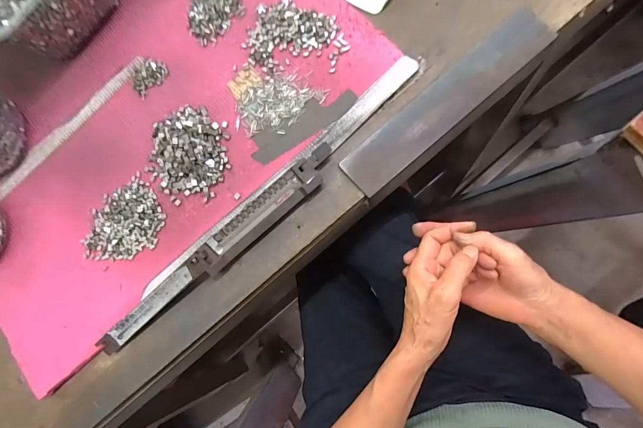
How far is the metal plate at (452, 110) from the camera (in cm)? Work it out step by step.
Endpoints: (354, 181), (542, 21)
Physical span ≈ 25.2 cm
Apparent span = √((542 - 354)² + (181 - 21)²) = 247 px
Focal length ≈ 340 px
Distance = focal length × physical span / apparent span = 340 × 25.2 / 247 = 34.7 cm
